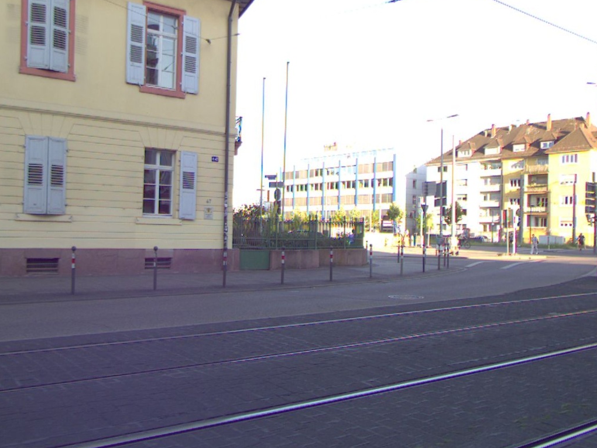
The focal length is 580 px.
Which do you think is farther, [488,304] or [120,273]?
[120,273]

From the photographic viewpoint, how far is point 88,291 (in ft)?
38.7

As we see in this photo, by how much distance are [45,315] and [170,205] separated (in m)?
8.89

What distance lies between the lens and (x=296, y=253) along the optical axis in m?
20.6

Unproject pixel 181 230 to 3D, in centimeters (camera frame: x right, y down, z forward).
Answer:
(-368, 18, 1763)

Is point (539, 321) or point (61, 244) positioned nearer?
point (539, 321)

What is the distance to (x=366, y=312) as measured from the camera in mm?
10090

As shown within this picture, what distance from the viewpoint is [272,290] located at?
13480mm

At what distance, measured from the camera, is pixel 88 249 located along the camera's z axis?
15.6 metres

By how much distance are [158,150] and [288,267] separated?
6503 mm

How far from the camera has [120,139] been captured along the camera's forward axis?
16242 mm

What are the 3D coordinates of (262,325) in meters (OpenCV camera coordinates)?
(-0.54, 1.41, 8.32)

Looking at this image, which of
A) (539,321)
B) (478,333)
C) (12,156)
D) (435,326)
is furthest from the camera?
(12,156)

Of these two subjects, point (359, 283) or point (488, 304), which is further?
point (359, 283)

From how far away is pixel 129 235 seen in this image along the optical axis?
1649 centimetres

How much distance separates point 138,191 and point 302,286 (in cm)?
567

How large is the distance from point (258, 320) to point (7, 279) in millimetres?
7774

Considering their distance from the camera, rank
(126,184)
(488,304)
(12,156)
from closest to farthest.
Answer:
(488,304), (12,156), (126,184)

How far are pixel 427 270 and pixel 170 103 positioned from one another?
1053cm

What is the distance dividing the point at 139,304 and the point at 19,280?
4261 millimetres

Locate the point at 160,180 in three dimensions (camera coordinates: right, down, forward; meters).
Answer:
(-4.27, -1.28, 17.36)

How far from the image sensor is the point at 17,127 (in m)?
14.4

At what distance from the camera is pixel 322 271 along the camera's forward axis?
18632mm
